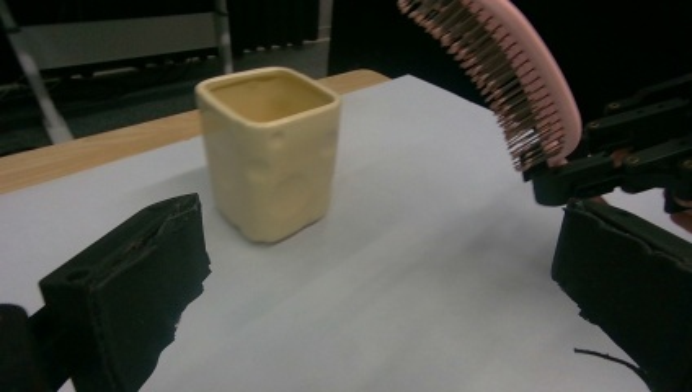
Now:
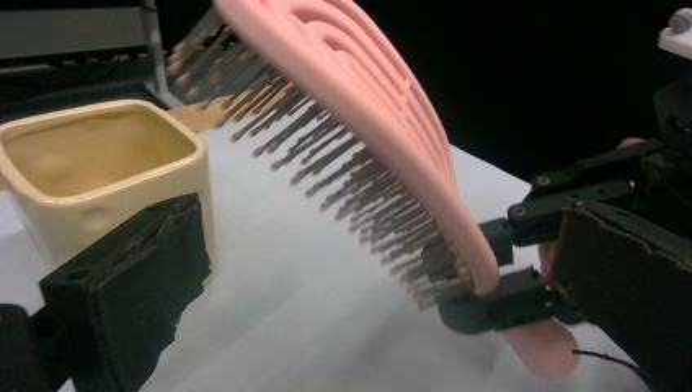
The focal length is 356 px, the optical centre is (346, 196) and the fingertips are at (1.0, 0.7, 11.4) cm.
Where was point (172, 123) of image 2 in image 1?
[310, 82]
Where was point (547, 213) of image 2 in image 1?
[618, 124]
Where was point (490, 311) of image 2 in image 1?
[571, 183]
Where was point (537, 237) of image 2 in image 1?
[608, 146]
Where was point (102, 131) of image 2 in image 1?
[257, 90]
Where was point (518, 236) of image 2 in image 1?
[592, 144]
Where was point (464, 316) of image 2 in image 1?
[552, 189]
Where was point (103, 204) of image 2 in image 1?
[283, 130]
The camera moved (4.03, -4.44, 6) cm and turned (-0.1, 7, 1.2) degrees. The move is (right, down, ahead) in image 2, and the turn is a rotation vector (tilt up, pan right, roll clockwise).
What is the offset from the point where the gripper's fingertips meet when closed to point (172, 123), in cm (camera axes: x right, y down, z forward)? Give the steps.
In image 1: (310, 82)
Lens distortion: small
Corrected for the turn = (310, 82) rotated by (0.1, -7, -1.2) degrees = (263, 80)
Parallax in x = 263 − 172 = 91 px
Pixels from centre = 263 − 346 = -83 px
Depth = (focal length × move right − pixels from centre × move ahead) ÷ parallax = (356 × 4.03 − (-83) × 6) ÷ 91 = (1434.68 − (-498)) ÷ 91 = 1932.68 ÷ 91 = 21.2 cm
Right of the camera = (x − centre x) × depth ÷ focal length = (172 − 346) × 21.2 ÷ 356 = -10.4 cm
Down from the camera = (y − centre y) × depth ÷ focal length = (123 − 196) × 21.2 ÷ 356 = -4.3 cm
From the fingertips = (right, down, depth) − fingertips = (-10.4, -4.3, 21.2) − (1.0, 0.7, 11.4) = (-11.4, -5.0, 9.8) cm
Between the fingers? no
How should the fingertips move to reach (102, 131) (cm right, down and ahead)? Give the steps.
In image 1: (257, 90)
Lens distortion: small
Corrected for the turn = (257, 90) rotated by (0.1, -7, -1.2) degrees = (207, 88)
Parallax in x = 207 − 102 = 105 px
Pixels from centre = 207 − 346 = -139 px
Depth = (focal length × move right − pixels from centre × move ahead) ÷ parallax = (356 × 4.03 − (-139) × 6) ÷ 105 = (1434.68 − (-834)) ÷ 105 = 2268.68 ÷ 105 = 21.6 cm
Right of the camera ≈ -15.0 cm
Down from the camera ≈ -4.0 cm
From the fingertips = (right, down, depth) − fingertips = (-15.0, -4.0, 21.6) − (1.0, 0.7, 11.4) = (-16.0, -4.7, 10.2) cm
Between the fingers? no
